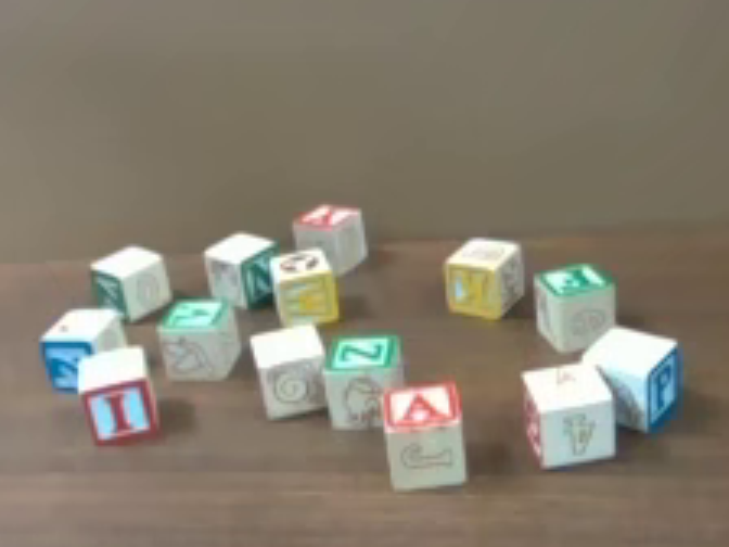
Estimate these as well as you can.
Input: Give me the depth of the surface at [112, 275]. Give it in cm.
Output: 58.0
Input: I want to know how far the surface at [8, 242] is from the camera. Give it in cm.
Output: 69.4
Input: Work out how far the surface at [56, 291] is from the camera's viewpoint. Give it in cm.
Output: 64.5
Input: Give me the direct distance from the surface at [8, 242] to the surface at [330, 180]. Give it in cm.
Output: 22.1
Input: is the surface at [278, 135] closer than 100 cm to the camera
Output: Yes
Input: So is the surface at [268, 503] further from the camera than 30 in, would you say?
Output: No
